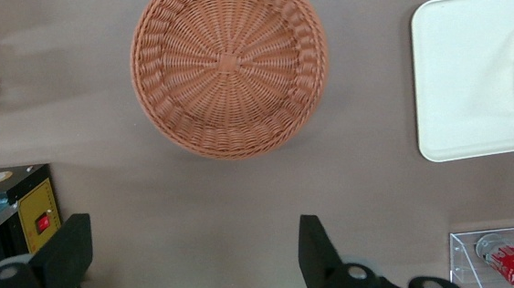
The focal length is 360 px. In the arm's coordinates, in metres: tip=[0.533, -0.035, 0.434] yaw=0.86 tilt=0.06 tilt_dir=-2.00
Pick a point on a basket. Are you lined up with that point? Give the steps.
Basket: at (229, 59)
Spot straight below the gripper: (230, 92)
Offset right in the picture ≈ 0.000 m
Offset up in the picture ≈ 0.052 m
Picture right, in the arm's axes = (cos(yaw), sin(yaw)) = (cos(0.86), sin(0.86)) = (0.652, 0.758)
Picture up, in the arm's axes = (-sin(yaw), cos(yaw)) = (-0.758, 0.652)
Move = offset right · picture right + offset up · picture up = 0.000 · (0.652, 0.758) + 0.052 · (-0.758, 0.652) = (-0.039, 0.034) m
New position = tip + move = (0.533, -0.035) + (-0.039, 0.034) = (0.494, -0.001) m
Length of the move = √((-0.039)² + 0.034²) = 0.052 m
Lined up (within 0.02 m)? 0.052 ≥ 0.02, so no
